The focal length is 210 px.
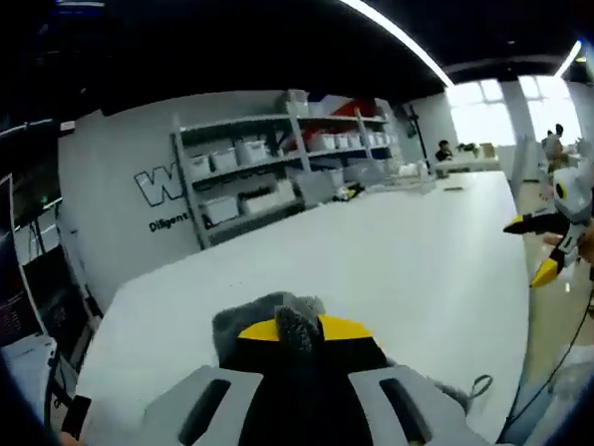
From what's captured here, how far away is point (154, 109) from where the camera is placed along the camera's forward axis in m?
2.072

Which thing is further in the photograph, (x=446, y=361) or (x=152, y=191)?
(x=152, y=191)

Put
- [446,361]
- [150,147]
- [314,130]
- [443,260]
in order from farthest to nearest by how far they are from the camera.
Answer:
[314,130], [150,147], [443,260], [446,361]

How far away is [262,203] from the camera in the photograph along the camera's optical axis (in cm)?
262.3

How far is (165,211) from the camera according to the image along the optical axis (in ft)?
7.475

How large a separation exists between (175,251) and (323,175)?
2.142m

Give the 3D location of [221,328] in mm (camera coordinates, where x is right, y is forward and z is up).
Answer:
(-123, 296, -170)

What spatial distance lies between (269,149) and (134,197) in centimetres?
211.3

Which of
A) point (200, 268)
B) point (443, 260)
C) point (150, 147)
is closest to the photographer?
point (443, 260)

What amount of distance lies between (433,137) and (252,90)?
17.184 feet

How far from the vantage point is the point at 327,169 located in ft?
12.848

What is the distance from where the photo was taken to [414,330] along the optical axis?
22.9cm

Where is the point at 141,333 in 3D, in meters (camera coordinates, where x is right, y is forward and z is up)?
(-0.377, 0.350, -0.262)

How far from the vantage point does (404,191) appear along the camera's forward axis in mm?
1225

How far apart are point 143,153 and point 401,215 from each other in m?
2.825

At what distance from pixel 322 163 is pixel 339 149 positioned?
0.650 meters

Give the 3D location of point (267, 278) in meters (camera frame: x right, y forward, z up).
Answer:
(-0.077, 0.533, -0.144)

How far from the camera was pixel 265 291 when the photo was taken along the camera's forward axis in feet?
1.526

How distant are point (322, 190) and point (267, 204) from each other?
70.9 cm

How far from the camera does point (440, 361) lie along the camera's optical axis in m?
0.162

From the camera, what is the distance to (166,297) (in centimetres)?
53.6

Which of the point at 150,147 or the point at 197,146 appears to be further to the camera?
the point at 197,146
